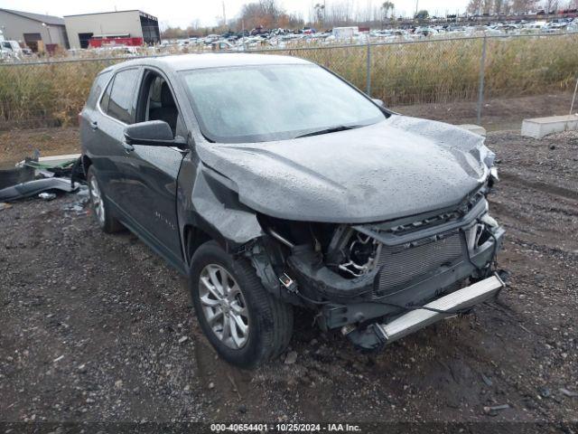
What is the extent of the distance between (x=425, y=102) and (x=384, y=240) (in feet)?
37.1

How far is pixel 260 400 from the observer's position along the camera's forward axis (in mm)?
2727

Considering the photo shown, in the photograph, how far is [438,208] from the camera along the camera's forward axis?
2.46 m

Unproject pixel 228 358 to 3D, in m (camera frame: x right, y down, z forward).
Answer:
(-0.38, 0.89, 2.94)

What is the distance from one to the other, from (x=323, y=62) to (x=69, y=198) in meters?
7.60

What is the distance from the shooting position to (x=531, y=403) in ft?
8.61

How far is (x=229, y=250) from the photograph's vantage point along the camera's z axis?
2.60m

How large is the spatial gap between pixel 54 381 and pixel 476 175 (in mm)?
2933

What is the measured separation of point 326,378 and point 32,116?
11496mm

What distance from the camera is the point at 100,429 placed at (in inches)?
102

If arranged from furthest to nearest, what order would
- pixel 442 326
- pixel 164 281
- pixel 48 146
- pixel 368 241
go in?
pixel 48 146, pixel 164 281, pixel 442 326, pixel 368 241

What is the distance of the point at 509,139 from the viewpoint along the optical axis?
8.70 metres

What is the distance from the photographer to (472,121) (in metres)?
11.8

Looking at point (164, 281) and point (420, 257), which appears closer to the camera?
point (420, 257)

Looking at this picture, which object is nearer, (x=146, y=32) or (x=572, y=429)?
(x=572, y=429)

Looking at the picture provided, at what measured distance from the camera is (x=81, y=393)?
2873 millimetres

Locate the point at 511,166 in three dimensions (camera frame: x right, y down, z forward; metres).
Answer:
(3.22, -0.73, 6.74)

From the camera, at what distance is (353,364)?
297cm

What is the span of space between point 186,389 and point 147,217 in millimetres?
1565

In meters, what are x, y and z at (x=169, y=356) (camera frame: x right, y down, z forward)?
(-0.81, 0.95, 3.17)

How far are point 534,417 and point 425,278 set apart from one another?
942mm

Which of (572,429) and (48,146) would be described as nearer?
(572,429)

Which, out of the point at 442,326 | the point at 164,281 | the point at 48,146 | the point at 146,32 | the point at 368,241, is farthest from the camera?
the point at 146,32
